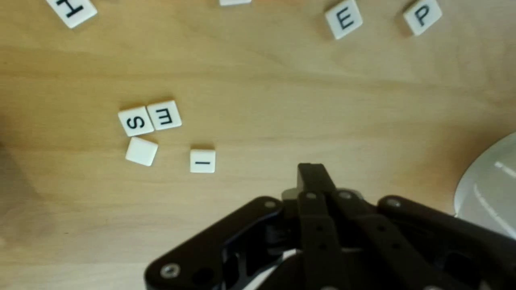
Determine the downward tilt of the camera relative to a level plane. 59 deg
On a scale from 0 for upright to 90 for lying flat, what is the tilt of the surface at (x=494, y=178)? 28 deg
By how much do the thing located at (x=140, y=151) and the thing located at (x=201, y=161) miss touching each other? 1 inch
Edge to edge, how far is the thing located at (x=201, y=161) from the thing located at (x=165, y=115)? 1 inch
